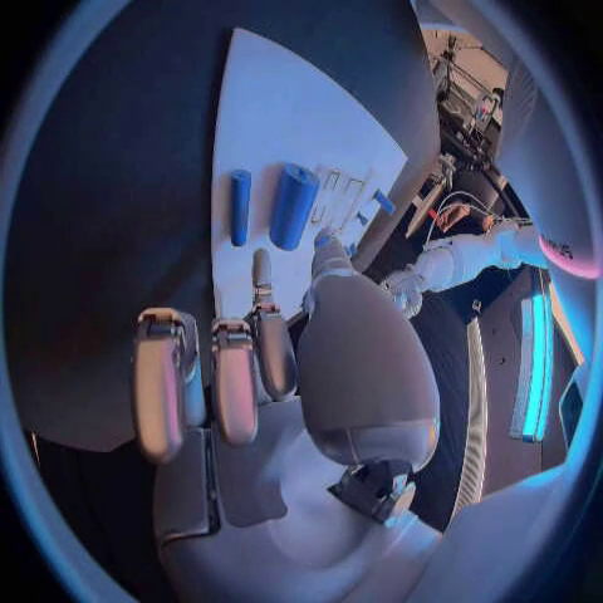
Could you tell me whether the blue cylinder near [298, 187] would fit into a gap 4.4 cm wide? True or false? True.
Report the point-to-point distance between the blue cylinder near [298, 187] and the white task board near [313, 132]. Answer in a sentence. Measured in 3D, the distance from the blue cylinder near [298, 187] to the white task board near [313, 132] is 4.9 cm.
